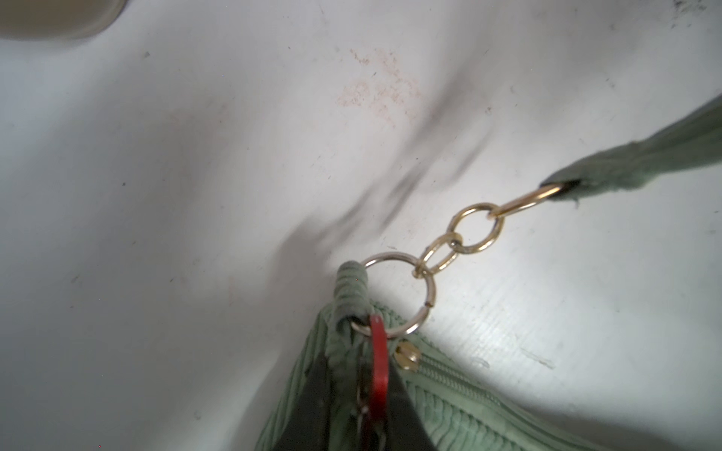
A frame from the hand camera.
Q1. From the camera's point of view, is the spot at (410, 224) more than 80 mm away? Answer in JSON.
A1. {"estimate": true}

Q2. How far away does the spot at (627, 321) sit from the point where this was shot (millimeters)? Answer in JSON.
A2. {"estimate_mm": 123}

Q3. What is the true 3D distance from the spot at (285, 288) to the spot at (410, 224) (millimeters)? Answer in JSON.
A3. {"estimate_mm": 70}

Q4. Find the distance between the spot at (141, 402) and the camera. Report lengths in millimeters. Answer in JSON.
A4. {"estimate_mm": 124}

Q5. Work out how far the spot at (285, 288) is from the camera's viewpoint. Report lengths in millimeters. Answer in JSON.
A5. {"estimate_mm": 128}

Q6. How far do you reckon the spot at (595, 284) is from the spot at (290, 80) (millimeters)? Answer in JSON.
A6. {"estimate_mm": 184}

